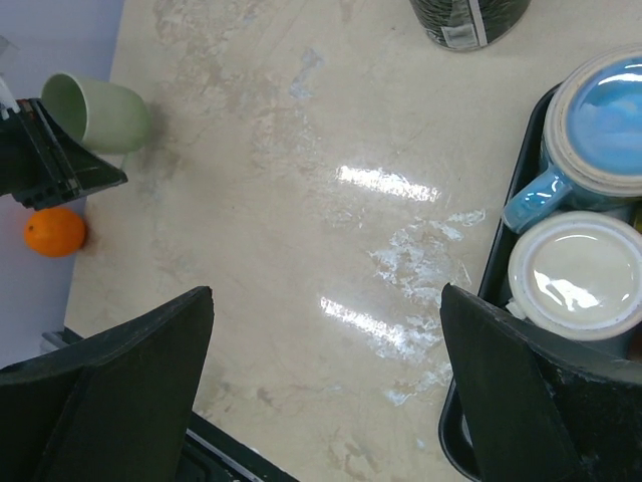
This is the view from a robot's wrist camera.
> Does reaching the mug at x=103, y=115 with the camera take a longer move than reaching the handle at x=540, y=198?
Yes.
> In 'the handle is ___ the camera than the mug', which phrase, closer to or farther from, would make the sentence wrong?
Farther from.
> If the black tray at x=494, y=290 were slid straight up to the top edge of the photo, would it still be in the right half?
Yes.
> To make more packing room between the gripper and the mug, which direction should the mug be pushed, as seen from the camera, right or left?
Left.
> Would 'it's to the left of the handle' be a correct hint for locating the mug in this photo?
Yes.
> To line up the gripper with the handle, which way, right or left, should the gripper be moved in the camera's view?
Right.
